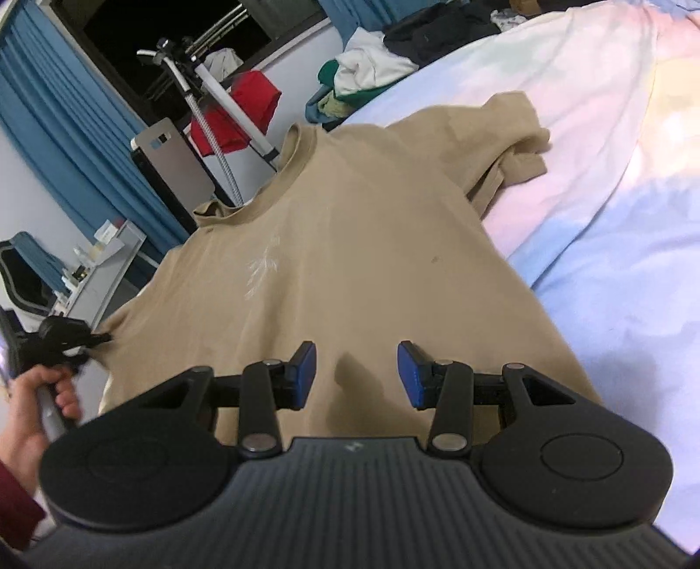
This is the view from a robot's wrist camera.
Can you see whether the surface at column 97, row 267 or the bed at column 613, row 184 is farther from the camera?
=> The surface at column 97, row 267
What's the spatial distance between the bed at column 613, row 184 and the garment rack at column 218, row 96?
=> 39.3 in
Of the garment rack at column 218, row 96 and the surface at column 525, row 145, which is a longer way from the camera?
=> The garment rack at column 218, row 96
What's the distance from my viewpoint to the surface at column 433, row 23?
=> 29.2 in
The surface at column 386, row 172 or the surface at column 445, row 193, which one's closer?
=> The surface at column 445, row 193
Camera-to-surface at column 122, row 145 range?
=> 54.0 in
